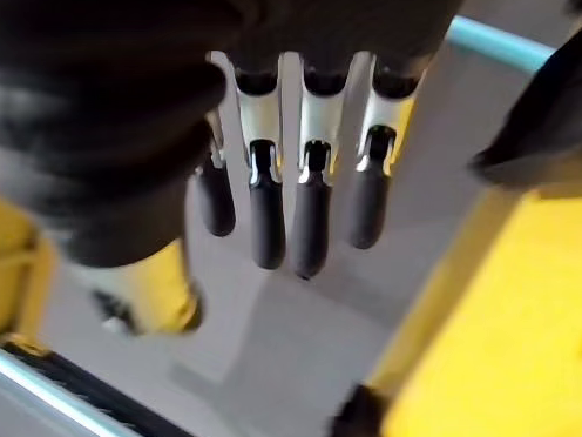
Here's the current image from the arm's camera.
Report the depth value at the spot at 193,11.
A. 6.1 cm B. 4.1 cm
A. 6.1 cm
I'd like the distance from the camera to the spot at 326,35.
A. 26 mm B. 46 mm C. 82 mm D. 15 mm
C. 82 mm
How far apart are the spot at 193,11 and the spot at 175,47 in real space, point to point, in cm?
0.6 cm.
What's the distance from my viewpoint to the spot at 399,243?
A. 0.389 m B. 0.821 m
B. 0.821 m
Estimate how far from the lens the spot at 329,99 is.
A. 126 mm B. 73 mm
A. 126 mm
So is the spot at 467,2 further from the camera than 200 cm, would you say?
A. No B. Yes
A. No
